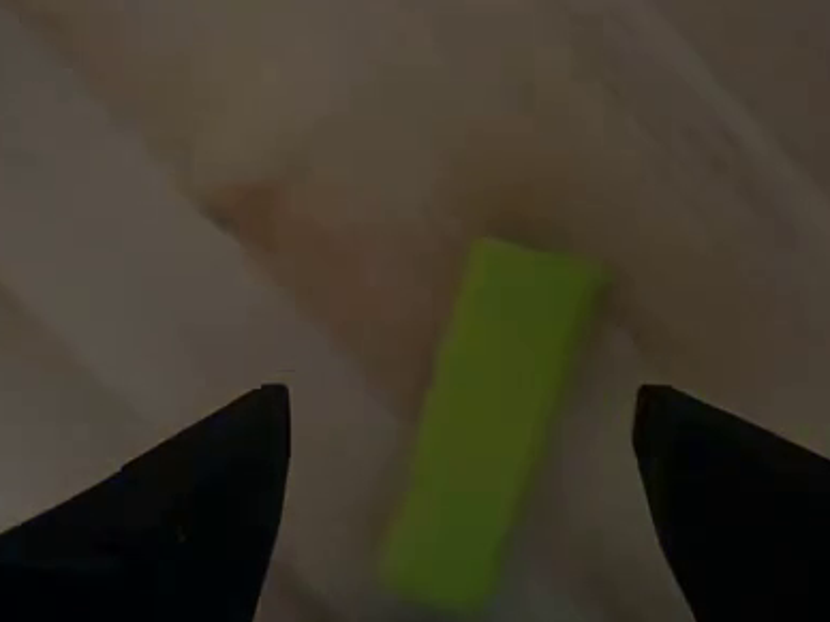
Relative to the hand, does the yellow-green block fall on the left or right?
Answer: For the yellow-green block, it's right.
Quick check: fingertips to the yellow-green block, along the approach axis, how far? No need to be exact.
Answer: That'd be 4 cm.
